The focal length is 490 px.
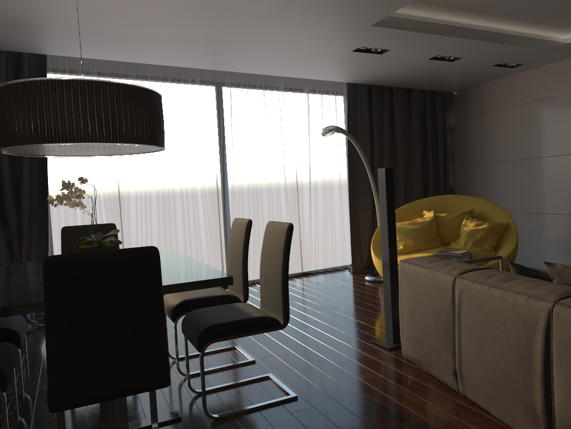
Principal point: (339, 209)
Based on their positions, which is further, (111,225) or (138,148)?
(111,225)

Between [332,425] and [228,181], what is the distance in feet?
13.3

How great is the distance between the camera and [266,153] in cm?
620

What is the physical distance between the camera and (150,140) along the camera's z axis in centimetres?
258

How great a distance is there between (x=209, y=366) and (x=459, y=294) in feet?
5.85

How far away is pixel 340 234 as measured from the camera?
6.87m

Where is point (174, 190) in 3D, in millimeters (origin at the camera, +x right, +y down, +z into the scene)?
(-1897, -223, 5634)

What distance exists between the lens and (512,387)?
2.12 m

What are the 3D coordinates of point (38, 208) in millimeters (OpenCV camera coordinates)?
(-2919, -10, 4762)

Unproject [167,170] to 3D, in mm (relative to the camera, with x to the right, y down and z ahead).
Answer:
(-1946, -445, 5538)

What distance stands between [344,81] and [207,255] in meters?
2.75

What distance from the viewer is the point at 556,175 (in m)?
5.88

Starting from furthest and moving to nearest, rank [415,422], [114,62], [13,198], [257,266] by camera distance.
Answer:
[257,266], [114,62], [13,198], [415,422]

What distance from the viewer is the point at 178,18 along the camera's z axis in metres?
3.76

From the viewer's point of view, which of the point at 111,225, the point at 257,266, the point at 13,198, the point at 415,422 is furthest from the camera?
the point at 257,266

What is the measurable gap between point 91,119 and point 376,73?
4.11 m

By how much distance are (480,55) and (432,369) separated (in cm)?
371

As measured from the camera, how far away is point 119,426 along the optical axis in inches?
93.6

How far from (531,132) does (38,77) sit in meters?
5.50

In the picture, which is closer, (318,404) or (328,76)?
(318,404)

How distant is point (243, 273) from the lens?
3.28 meters

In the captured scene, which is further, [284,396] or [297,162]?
[297,162]

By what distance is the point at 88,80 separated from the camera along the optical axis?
2325 millimetres
